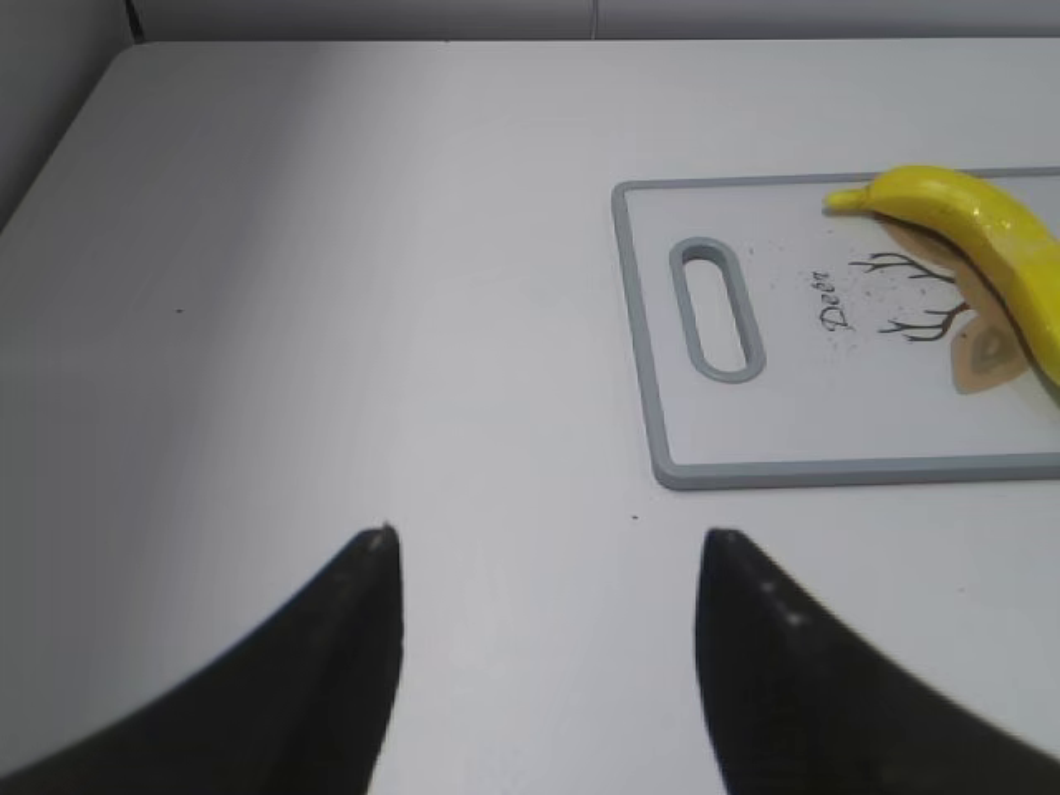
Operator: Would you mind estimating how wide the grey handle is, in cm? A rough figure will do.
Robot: 4
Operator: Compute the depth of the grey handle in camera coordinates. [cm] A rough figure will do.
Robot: 49
